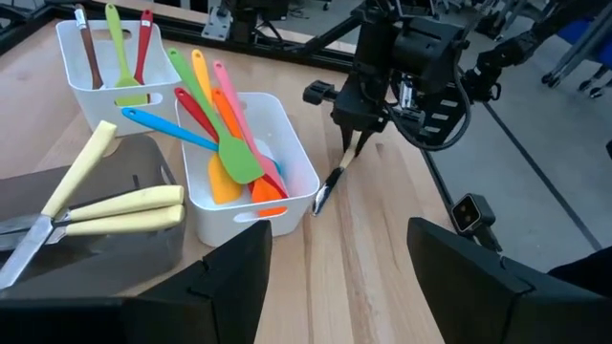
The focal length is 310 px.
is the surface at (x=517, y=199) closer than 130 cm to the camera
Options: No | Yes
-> No
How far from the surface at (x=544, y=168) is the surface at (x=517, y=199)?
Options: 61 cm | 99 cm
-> 61 cm
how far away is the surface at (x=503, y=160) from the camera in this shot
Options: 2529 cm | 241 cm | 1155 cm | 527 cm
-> 241 cm
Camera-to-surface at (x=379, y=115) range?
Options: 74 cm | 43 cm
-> 43 cm
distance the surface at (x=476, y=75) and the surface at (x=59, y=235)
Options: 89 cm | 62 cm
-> 89 cm
